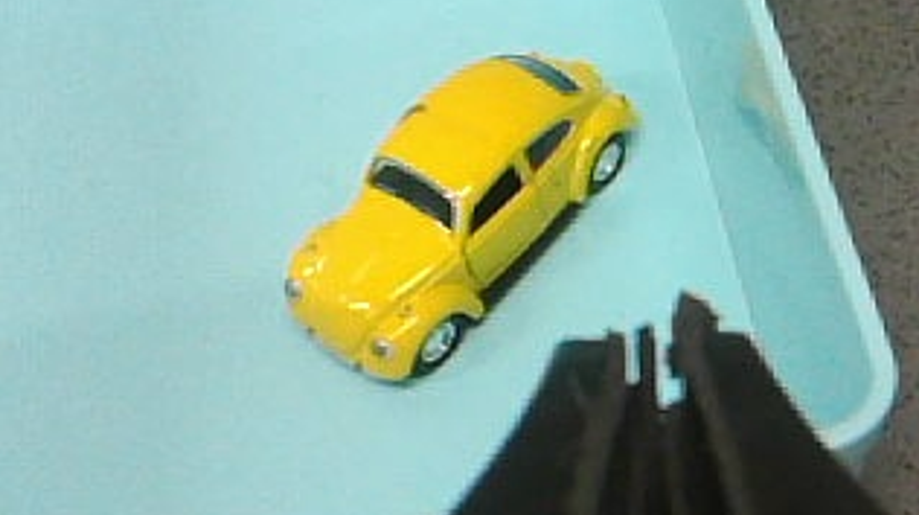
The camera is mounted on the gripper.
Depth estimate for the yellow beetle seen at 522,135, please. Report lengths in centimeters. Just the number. 36.8
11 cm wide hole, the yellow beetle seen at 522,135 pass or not Yes.
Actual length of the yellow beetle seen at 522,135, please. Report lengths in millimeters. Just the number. 103
